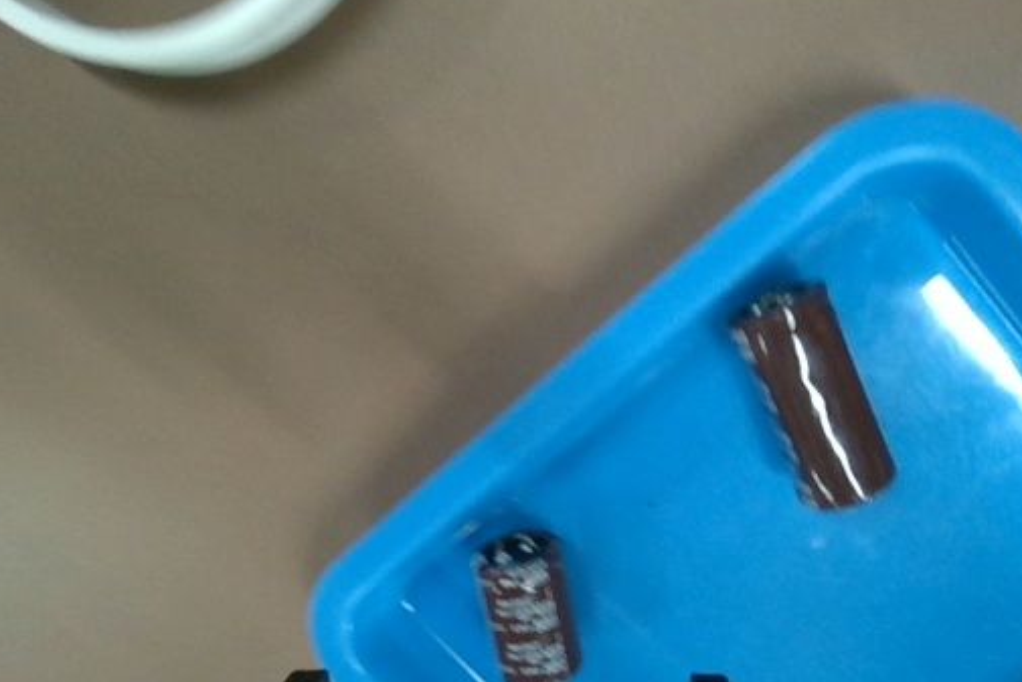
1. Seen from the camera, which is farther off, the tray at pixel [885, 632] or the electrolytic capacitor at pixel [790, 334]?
the tray
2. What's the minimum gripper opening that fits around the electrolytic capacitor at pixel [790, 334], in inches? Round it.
~1 in
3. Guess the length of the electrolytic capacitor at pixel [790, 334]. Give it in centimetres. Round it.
~6 cm
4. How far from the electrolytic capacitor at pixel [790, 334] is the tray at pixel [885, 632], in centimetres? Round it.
~12 cm
